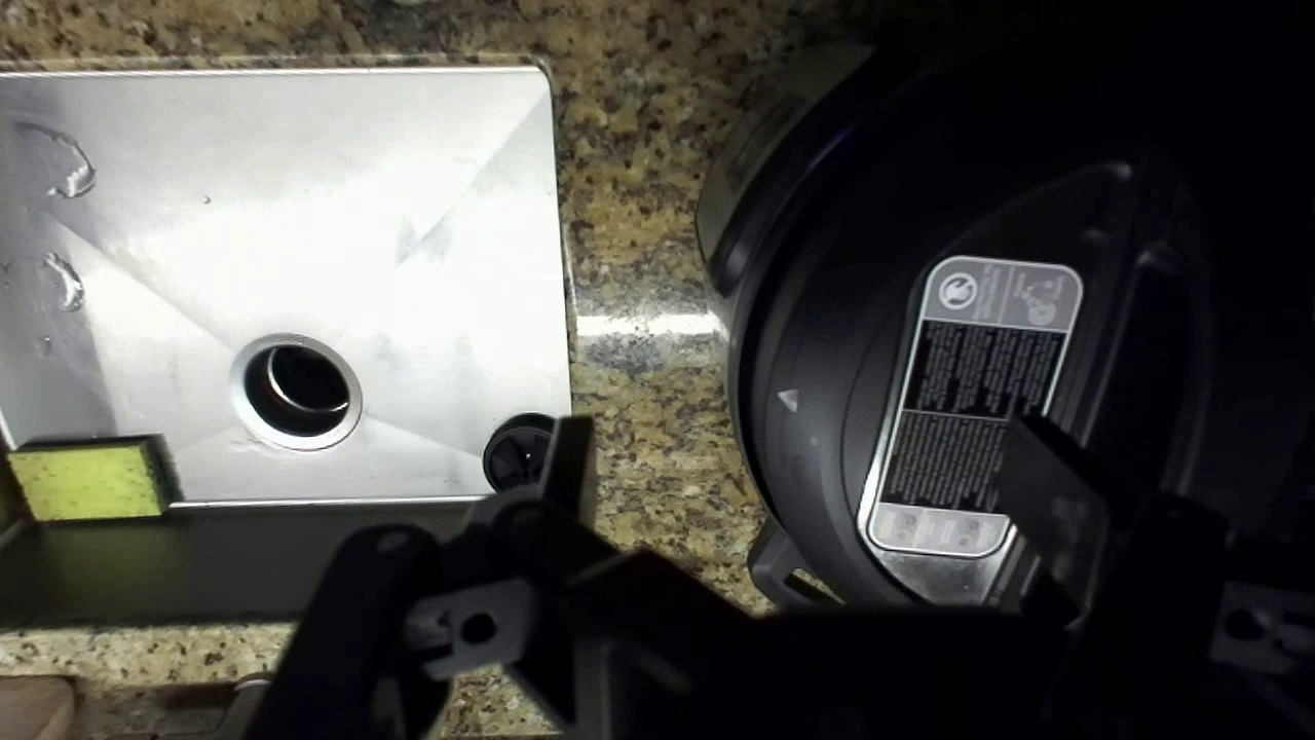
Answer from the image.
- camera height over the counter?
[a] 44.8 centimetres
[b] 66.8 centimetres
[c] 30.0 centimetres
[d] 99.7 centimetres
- a
